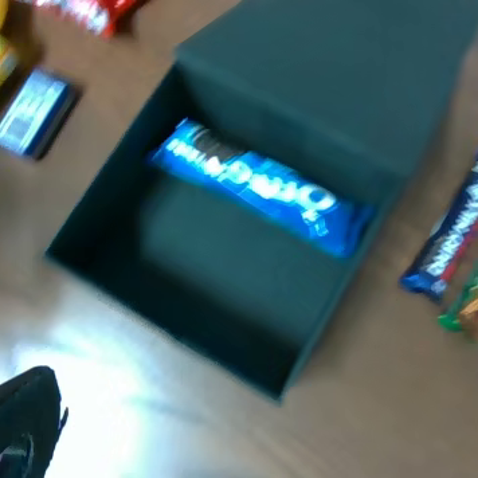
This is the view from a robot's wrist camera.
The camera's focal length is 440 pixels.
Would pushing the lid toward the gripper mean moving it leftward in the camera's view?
yes
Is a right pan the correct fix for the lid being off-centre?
yes
